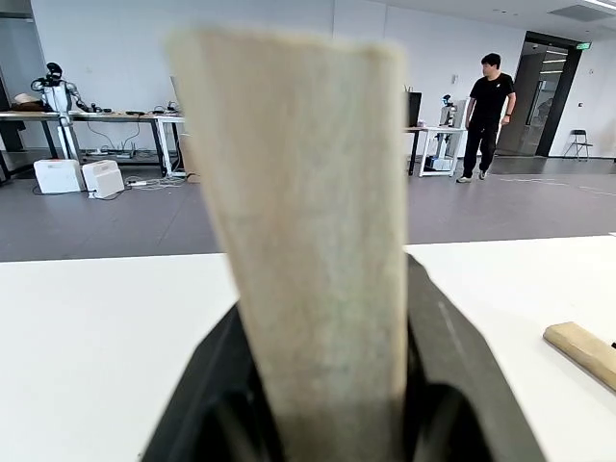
Depth reading at the point at (319, 371)? Measured from the camera, the point at (319, 371) is 0.057m away.
At what distance from the camera does the point at (395, 417) appear? The estimated depth of the point at (395, 417) from the camera is 0.059m.
Tell me the distance from the viewpoint to the point at (501, 384). The picture puts the point at (501, 384) at a depth of 0.054m.
Tell me the distance between the camera and the point at (348, 433). The depth of the point at (348, 433) is 0.059m.
How far from the point at (395, 417) is the point at (567, 328)? From the point at (567, 328) to the point at (395, 417) it is 0.389m.
